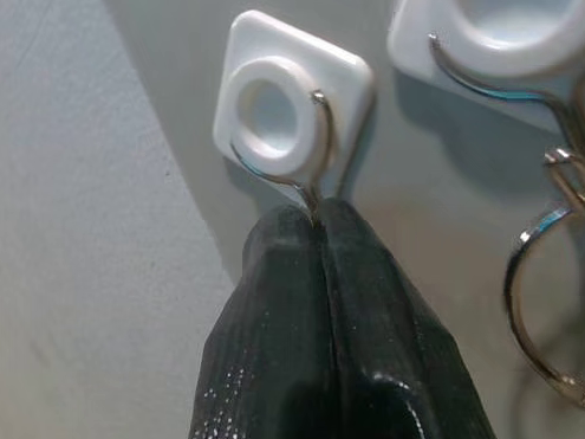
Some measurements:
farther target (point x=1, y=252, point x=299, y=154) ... point x=1, y=252
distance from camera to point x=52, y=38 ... 7.7 inches
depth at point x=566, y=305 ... 3.7 inches
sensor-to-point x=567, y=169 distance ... 3.2 inches
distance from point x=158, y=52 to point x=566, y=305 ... 5.3 inches
